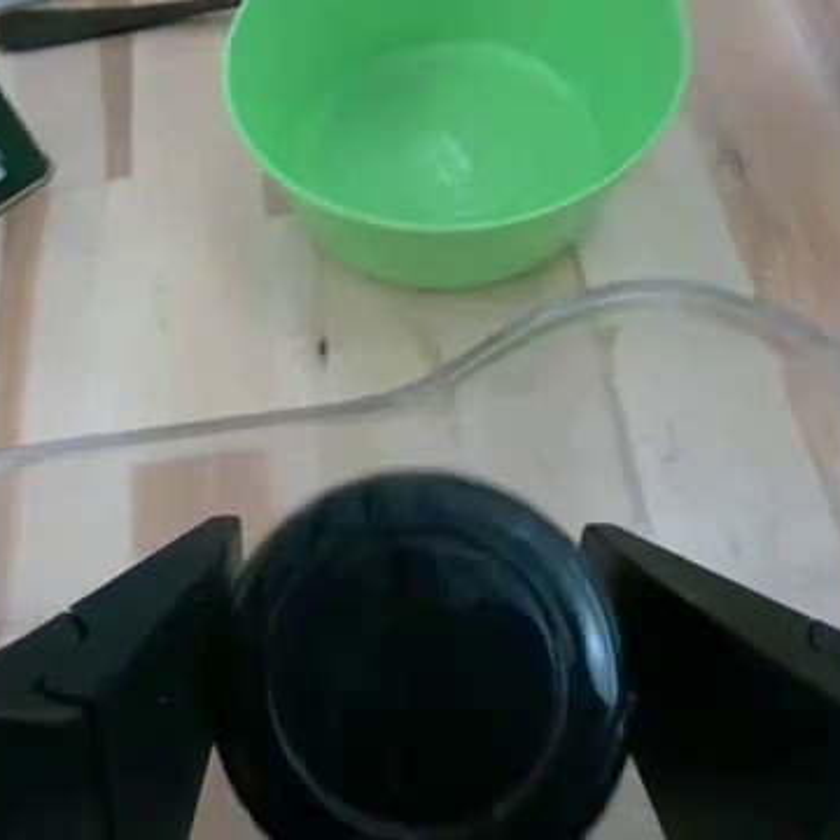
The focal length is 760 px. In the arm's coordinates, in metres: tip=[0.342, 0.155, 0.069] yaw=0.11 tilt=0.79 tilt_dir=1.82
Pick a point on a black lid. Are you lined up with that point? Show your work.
Black lid: at (423, 698)
Spot straight below the gripper: (418, 553)
Gap right in the picture ≈ 0.002 m
Gap up in the picture ≈ -0.021 m
Picture right, in the arm's axes = (cos(yaw), sin(yaw)) = (cos(0.11), sin(0.11)) = (0.994, 0.110)
Picture up, in the arm's axes = (-sin(yaw), cos(yaw)) = (-0.110, 0.994)
Move = gap right × picture right + gap up × picture up = 0.002 × (0.994, 0.110) + (-0.021) × (-0.110, 0.994) = (0.004, -0.021) m
New position = tip + move = (0.342, 0.155) + (0.004, -0.021) = (0.346, 0.134) m
Distance to move = √(0.004² + (-0.021)²) = 0.021 m
Lined up (within 0.02 m)? 0.021 ≥ 0.02, so no
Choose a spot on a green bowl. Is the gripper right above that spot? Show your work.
Green bowl: at (444, 117)
Spot straight below the gripper: (418, 553)
Gap right in the picture ≈ 0.011 m
Gap up in the picture ≈ 0.161 m
Picture right, in the arm's axes = (cos(yaw), sin(yaw)) = (cos(0.11), sin(0.11)) = (0.994, 0.110)
Picture up, in the arm's axes = (-sin(yaw), cos(yaw)) = (-0.110, 0.994)
Move = gap right × picture right + gap up × picture up = 0.011 × (0.994, 0.110) + 0.161 × (-0.110, 0.994) = (-0.007, 0.161) m
New position = tip + move = (0.342, 0.155) + (-0.007, 0.161) = (0.335, 0.316) m
Distance to move = √((-0.007)² + 0.161²) = 0.161 m
Lined up (within 0.02 m)? 0.161 ≥ 0.02, so no
